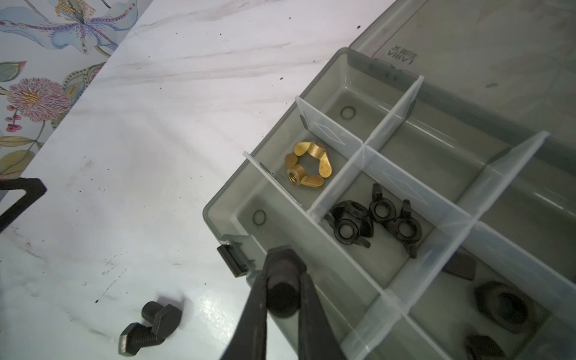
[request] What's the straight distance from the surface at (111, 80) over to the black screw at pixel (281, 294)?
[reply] Approximately 53.3 centimeters
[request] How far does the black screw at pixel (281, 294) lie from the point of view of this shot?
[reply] Approximately 8.4 centimeters
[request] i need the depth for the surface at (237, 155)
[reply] Approximately 25.3 centimeters
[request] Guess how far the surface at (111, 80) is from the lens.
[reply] Approximately 41.3 centimeters
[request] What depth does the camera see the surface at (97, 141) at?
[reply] Approximately 36.1 centimeters
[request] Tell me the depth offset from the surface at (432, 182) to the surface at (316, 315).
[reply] Approximately -10.5 centimeters
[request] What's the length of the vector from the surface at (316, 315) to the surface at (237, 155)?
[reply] Approximately 20.7 centimeters
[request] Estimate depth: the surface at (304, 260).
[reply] Approximately 18.8 centimeters
